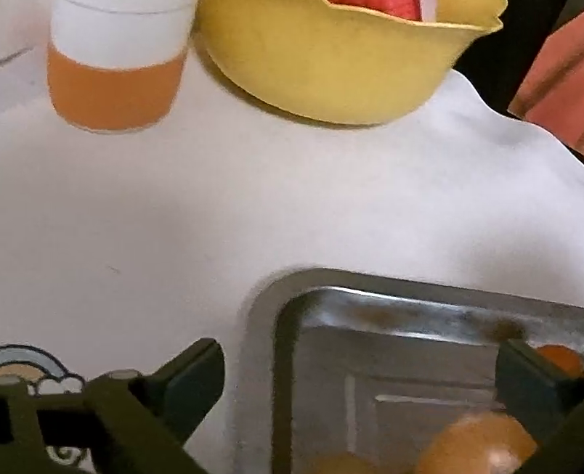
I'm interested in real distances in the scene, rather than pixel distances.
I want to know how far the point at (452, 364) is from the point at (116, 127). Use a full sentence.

A straight line from the point at (452, 364) to the point at (116, 127) would be 212 millimetres long.

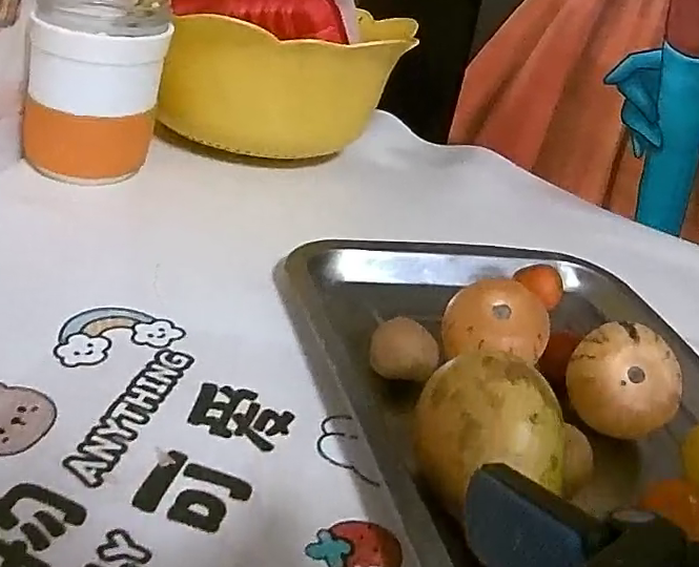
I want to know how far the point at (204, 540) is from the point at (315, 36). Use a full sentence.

A straight line from the point at (204, 540) to the point at (315, 36) would be 355 millimetres long.

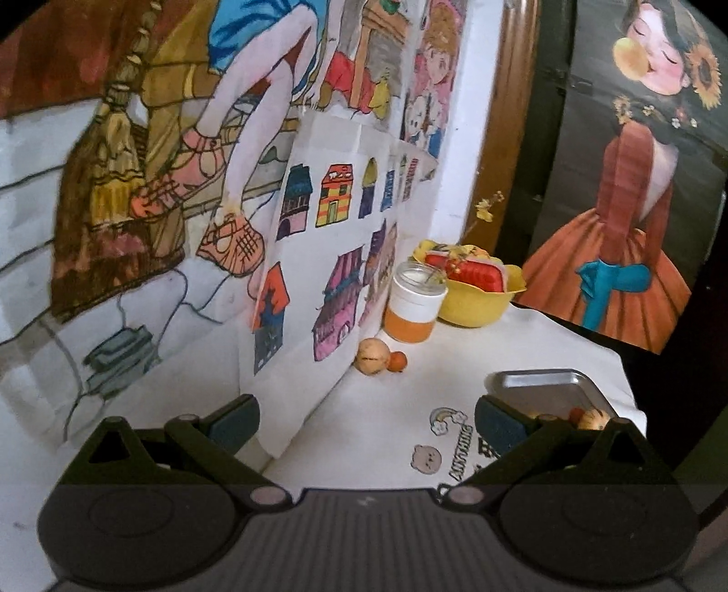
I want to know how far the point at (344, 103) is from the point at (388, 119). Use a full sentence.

A straight line from the point at (344, 103) to the point at (388, 119) would be 94 millimetres long.

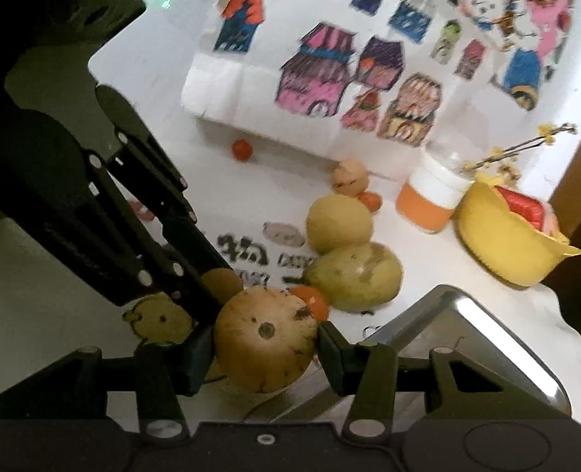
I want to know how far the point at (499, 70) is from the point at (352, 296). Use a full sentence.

A straight line from the point at (499, 70) to the point at (352, 296) would be 425 millimetres long.

